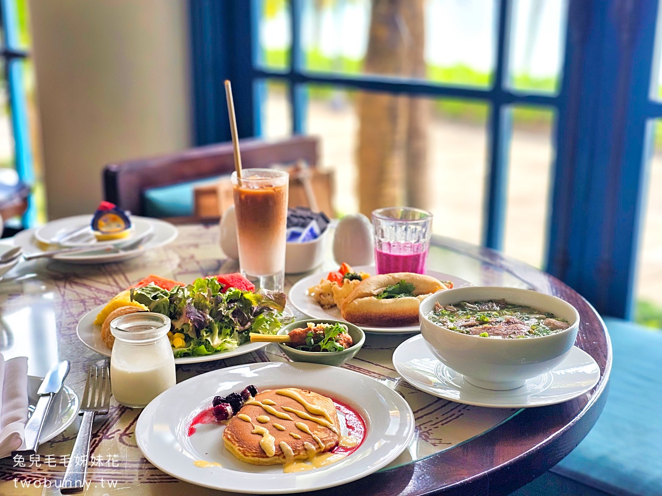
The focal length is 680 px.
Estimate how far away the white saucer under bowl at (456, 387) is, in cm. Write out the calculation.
Opposite edges: (393, 364), (599, 380)
Actual span parallel to the image plane ≈ 30.3 cm
Span in the image = √((599 − 393)² + (380 − 364)²) = 207 px
Depth = focal length × actual span / span in the image = 680 × 30.3 / 207 = 99.5 cm
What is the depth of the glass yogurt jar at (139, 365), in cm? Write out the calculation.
Opposite edges: (141, 312), (141, 408)
Actual span parallel to the image plane ≈ 13.7 cm
Span in the image = 408 − 312 = 96 px
Depth = focal length × actual span / span in the image = 680 × 13.7 / 96 = 97.0 cm
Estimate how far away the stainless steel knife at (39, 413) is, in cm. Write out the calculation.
Opposite edges: (61, 361), (23, 454)
Actual span parallel to the image plane ≈ 13.8 cm
Span in the image = √((61 − 23)² + (454 − 361)²) = 100 px
Depth = focal length × actual span / span in the image = 680 × 13.8 / 100 = 93.8 cm
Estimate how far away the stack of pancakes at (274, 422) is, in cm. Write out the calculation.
Opposite edges: (222, 434), (338, 422)
Actual span parallel to the image plane ≈ 14.7 cm
Span in the image = √((338 − 222)² + (434 − 422)²) = 117 px
Depth = focal length × actual span / span in the image = 680 × 14.7 / 117 = 85.4 cm
